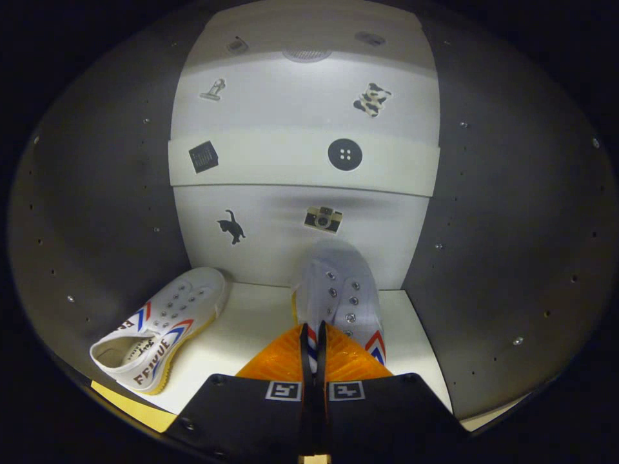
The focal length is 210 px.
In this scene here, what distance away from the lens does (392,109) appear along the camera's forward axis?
0.567ft

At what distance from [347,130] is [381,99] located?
2.27 inches

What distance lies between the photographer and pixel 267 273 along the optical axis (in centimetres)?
28.9

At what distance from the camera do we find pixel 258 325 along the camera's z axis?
0.734 feet

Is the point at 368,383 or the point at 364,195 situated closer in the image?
the point at 368,383

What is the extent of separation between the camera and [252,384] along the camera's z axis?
6.0cm

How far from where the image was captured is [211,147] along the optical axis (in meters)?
0.213

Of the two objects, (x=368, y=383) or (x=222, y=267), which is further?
(x=222, y=267)

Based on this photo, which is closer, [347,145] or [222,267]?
[347,145]

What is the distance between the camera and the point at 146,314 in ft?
0.538

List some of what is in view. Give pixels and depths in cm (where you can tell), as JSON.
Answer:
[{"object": "shelf floor", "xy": [251, 322], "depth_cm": 22.7}, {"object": "shoe cabinet", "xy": [93, 212]}]

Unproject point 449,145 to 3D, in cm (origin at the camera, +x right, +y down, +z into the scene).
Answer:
(13.8, -10.1, 16.1)

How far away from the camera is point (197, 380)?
136 mm

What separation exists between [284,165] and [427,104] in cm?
18.1

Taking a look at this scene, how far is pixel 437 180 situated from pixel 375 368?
212mm

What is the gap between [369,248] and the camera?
0.834ft

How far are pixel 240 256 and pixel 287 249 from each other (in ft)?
0.225

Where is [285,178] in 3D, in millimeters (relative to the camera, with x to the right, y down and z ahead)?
(-26, -67, 221)
